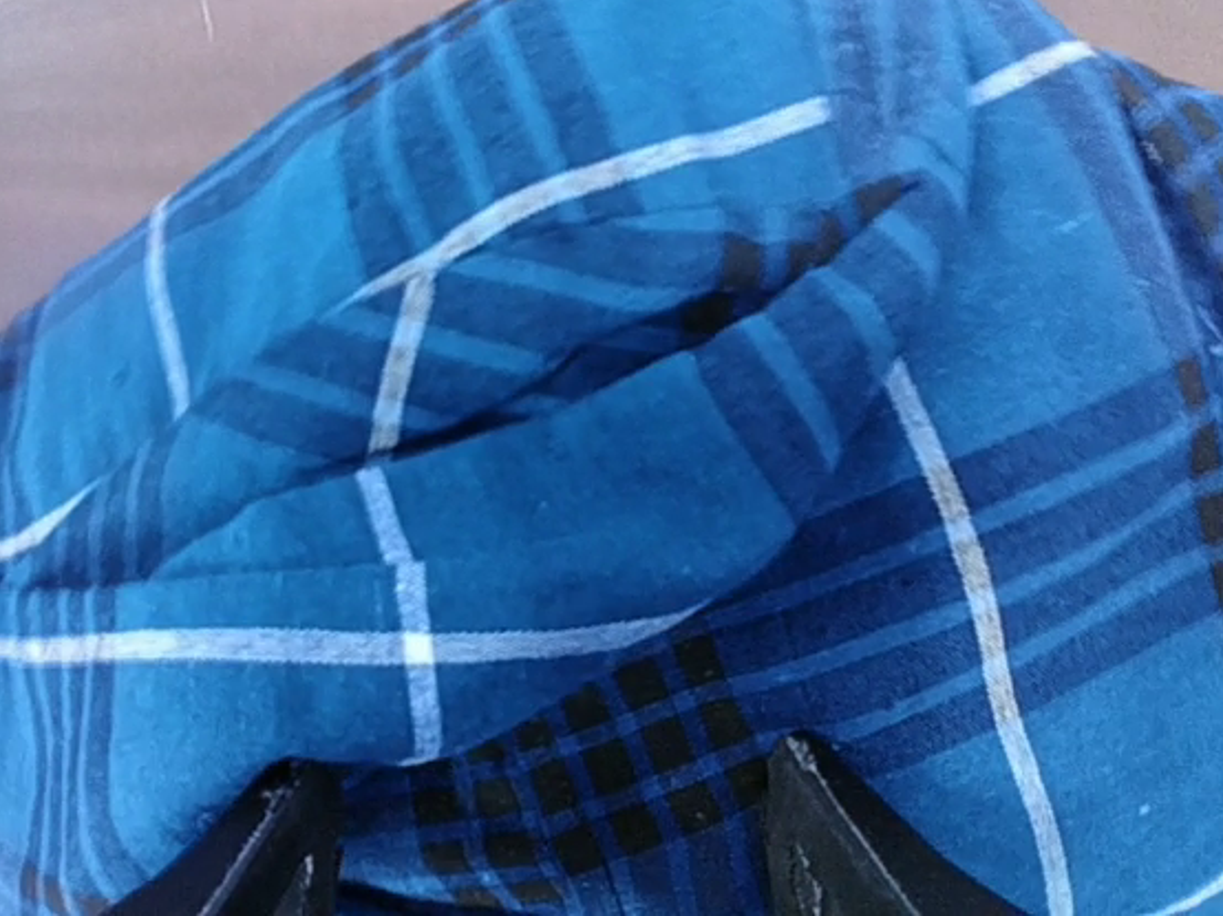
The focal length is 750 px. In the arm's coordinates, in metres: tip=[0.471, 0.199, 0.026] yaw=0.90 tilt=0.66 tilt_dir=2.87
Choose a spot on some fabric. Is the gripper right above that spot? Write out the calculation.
Fabric: pixel (698, 358)
Going straight down, the gripper lands at: (553, 781)
Error right in the image ≈ 0.023 m
Error up in the image ≈ 0.055 m
Image right, in the arm's axes = (cos(yaw), sin(yaw)) = (cos(0.90), sin(0.90)) = (0.622, 0.783)
Image up, in the arm's axes = (-sin(yaw), cos(yaw)) = (-0.783, 0.622)
Move = error right × image right + error up × image up = 0.023 × (0.622, 0.783) + 0.055 × (-0.783, 0.622) = (-0.029, 0.052) m
New position = tip + move = (0.471, 0.199) + (-0.029, 0.052) = (0.442, 0.251) m
Length of the move = √((-0.029)² + 0.052²) = 0.060 m
Lined up (within 0.02 m)? 0.060 ≥ 0.02, so no
